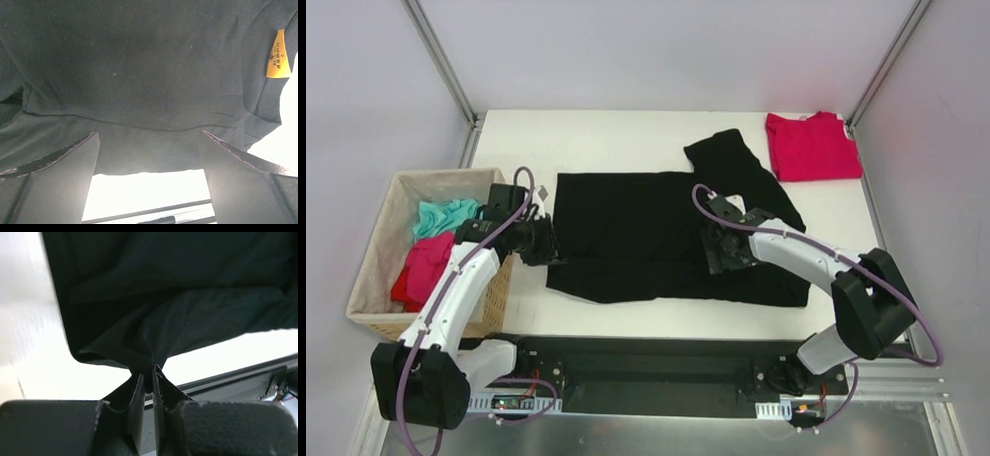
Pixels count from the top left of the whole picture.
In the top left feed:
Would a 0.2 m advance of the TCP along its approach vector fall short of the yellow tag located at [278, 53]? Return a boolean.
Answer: false
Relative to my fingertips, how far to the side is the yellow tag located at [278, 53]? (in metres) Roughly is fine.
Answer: 0.13 to the right
